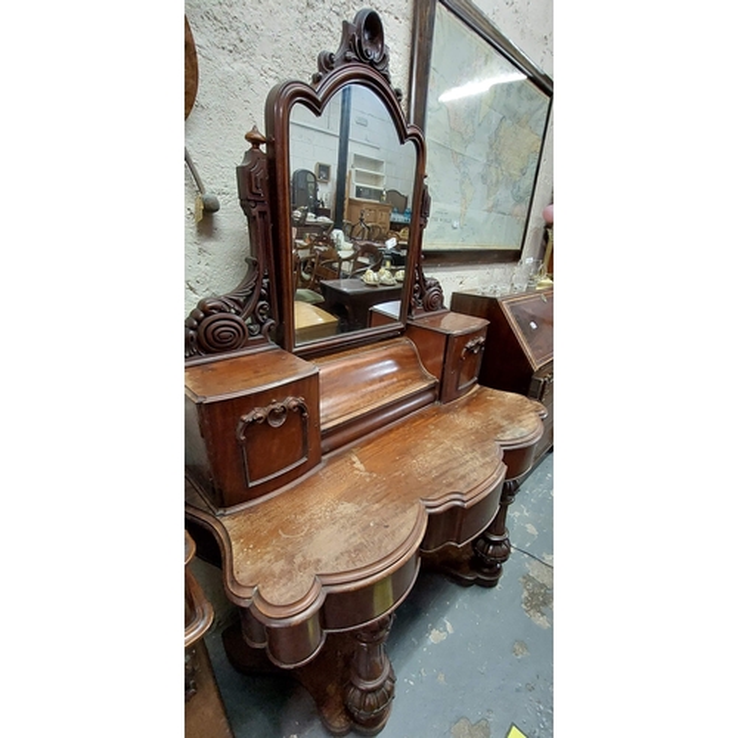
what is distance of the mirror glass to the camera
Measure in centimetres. 112.8
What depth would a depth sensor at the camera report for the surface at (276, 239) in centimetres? 98.9
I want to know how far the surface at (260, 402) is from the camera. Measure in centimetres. 83.7
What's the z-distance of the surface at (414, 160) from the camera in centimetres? 124.2
